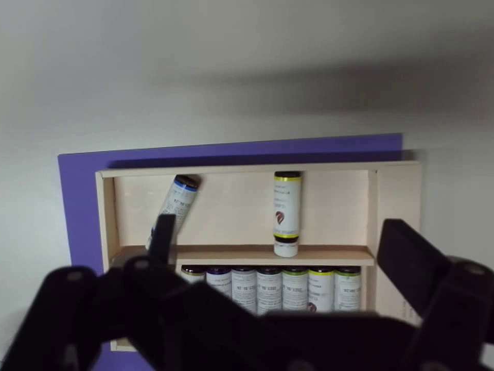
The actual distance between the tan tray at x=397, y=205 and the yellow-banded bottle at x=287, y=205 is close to 9 centimeters.
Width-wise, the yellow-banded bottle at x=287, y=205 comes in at 2 centimeters.
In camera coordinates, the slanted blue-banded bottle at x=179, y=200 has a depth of 34 centimeters.
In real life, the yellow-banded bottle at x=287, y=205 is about 8 centimeters long.
